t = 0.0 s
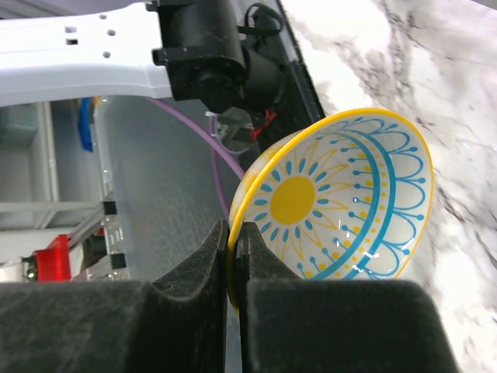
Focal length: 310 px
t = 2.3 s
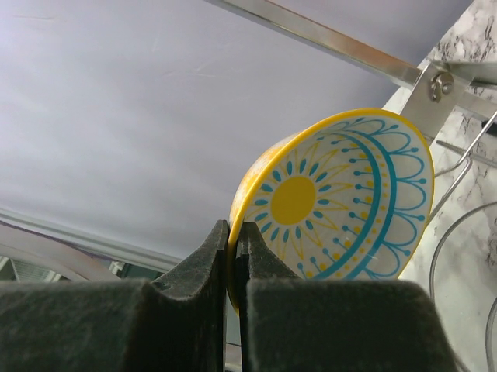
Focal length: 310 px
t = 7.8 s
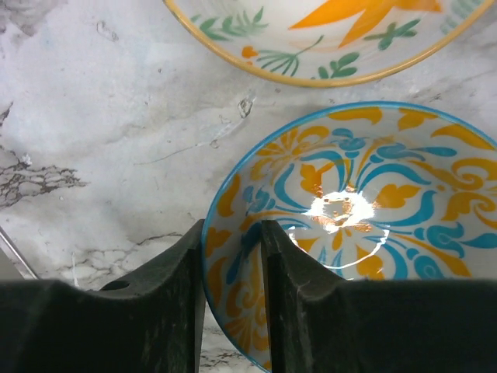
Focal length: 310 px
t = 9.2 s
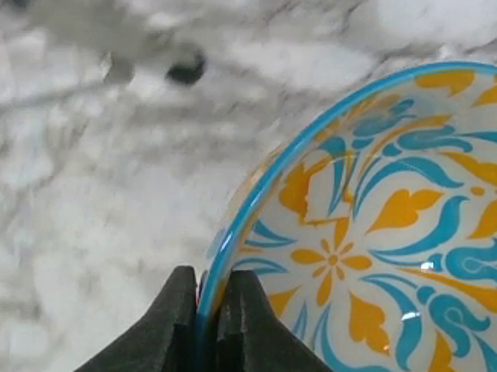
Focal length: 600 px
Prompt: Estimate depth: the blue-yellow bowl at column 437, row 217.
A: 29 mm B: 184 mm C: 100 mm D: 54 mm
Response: B

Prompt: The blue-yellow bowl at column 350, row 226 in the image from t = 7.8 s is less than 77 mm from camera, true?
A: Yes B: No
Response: B

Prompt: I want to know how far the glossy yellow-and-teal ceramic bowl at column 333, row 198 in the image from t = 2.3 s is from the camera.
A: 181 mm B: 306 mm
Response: A

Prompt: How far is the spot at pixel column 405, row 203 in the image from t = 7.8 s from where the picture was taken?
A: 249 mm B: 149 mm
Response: B

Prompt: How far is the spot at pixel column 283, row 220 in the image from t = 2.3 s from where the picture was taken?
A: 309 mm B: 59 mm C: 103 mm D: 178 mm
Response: D

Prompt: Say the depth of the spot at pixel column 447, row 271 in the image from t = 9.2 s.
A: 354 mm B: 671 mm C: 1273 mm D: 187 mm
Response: D

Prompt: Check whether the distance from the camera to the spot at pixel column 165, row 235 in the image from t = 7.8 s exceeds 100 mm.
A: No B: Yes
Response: B

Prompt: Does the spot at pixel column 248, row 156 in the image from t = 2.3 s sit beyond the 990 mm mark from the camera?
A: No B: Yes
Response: A

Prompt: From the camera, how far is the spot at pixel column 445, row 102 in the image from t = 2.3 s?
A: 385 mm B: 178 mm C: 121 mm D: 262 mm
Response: B

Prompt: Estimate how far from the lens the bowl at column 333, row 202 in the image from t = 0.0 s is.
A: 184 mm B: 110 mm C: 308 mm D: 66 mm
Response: A

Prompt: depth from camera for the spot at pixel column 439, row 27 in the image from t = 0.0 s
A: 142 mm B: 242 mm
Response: B

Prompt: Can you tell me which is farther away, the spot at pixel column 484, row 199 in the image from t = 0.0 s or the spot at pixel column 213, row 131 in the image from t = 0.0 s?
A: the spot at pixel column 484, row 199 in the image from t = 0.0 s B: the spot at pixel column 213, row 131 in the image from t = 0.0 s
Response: B

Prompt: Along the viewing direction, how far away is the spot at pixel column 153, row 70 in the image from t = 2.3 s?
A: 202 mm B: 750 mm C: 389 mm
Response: C

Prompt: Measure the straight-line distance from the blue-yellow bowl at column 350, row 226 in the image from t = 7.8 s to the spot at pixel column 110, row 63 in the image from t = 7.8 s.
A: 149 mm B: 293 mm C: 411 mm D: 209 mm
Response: A

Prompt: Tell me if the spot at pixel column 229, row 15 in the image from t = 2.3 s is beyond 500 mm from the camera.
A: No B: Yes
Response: A

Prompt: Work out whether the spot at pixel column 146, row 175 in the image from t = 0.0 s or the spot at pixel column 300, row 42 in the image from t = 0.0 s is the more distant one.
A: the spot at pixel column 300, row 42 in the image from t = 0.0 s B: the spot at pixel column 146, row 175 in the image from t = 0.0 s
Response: B

